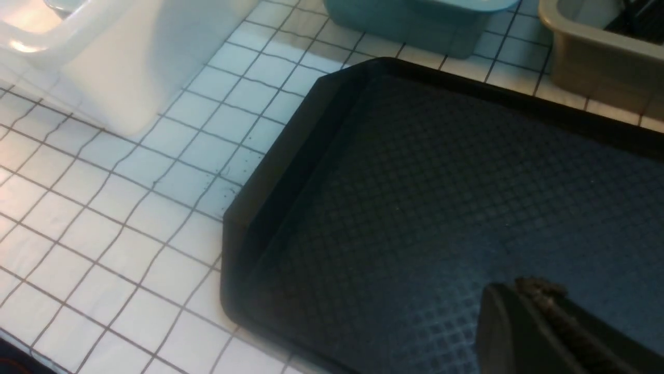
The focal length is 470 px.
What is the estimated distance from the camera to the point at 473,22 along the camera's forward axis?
434mm

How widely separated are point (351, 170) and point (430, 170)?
0.072 m

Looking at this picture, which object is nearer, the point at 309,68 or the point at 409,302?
the point at 409,302

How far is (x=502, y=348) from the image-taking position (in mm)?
84

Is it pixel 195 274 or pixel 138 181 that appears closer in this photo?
pixel 195 274

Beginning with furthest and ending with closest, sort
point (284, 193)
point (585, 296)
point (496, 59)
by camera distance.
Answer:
point (496, 59) → point (284, 193) → point (585, 296)

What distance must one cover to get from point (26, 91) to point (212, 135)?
227 millimetres

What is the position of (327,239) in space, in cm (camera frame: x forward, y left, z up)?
(40.1, 1.2, -3.8)

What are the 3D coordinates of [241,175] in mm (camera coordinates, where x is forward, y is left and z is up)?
(443, 93, 19)

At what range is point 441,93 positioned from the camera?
47.3 centimetres

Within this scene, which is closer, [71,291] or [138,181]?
[71,291]

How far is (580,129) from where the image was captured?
0.436 metres

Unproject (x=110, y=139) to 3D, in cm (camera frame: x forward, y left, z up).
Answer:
(48.0, 23.4, 5.7)

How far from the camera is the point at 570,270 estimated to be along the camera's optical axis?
36.9 cm

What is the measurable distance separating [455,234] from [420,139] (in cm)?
10.2

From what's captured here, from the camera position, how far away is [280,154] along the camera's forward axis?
414 millimetres

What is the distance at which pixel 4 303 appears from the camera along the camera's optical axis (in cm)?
39.7

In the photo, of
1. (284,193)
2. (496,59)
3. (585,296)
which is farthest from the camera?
(496,59)

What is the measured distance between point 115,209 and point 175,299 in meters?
0.115

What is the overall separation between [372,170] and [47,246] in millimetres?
298

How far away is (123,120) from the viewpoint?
1.536 ft

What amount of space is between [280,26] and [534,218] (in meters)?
0.350

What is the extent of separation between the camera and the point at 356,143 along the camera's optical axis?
44.9 cm
